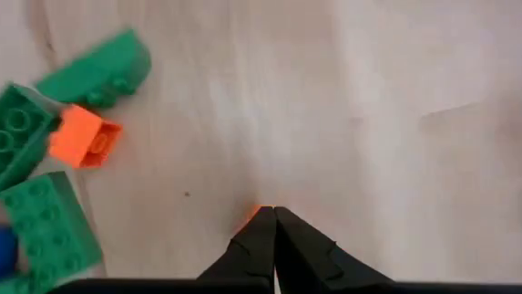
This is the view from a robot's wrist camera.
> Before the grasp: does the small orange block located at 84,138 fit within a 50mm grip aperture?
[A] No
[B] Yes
[B] Yes
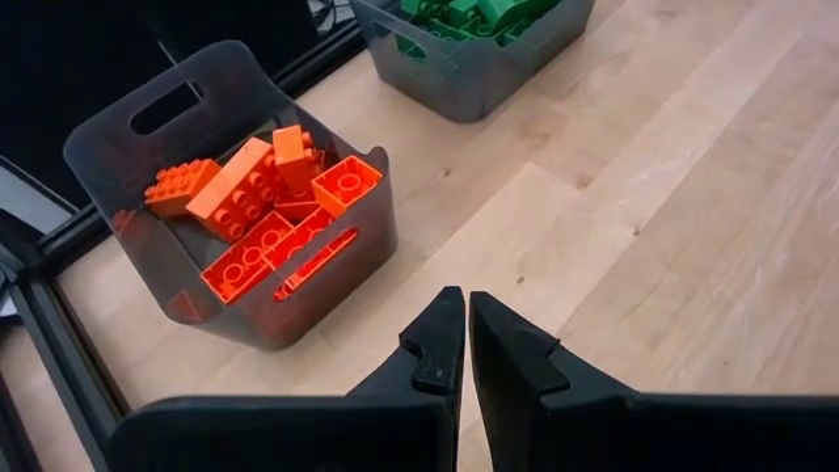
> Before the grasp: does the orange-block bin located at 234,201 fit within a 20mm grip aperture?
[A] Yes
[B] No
[B] No
